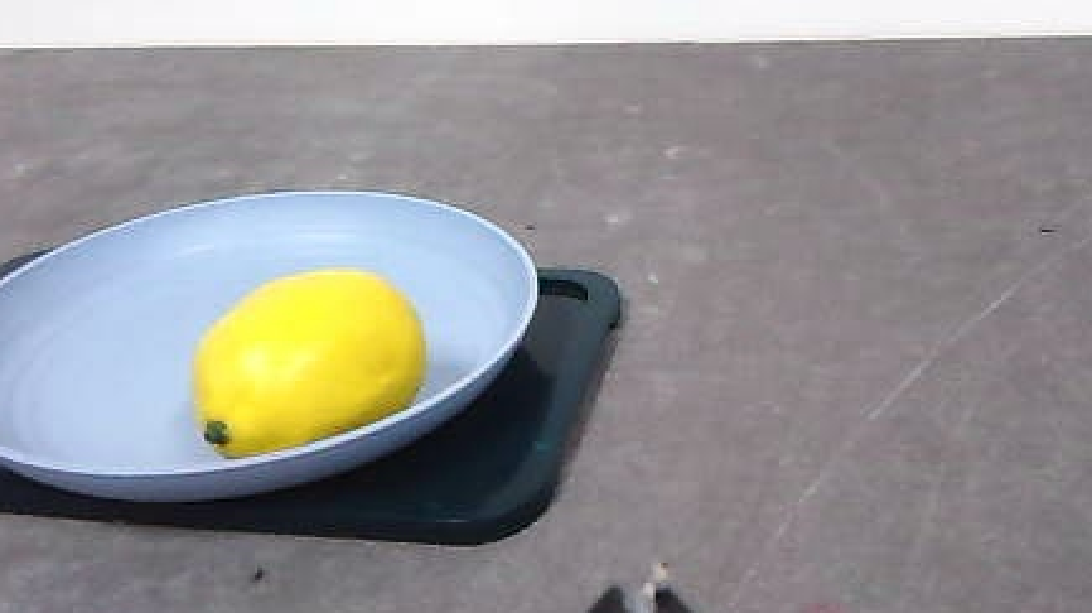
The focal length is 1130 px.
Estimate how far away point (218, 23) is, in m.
0.772
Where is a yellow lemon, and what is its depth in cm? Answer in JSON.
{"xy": [311, 361], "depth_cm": 32.4}
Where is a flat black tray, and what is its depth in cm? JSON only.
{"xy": [493, 457], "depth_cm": 35.6}
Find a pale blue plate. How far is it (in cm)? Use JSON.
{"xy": [64, 351], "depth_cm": 40.5}
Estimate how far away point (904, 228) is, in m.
0.489
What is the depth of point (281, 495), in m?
0.343
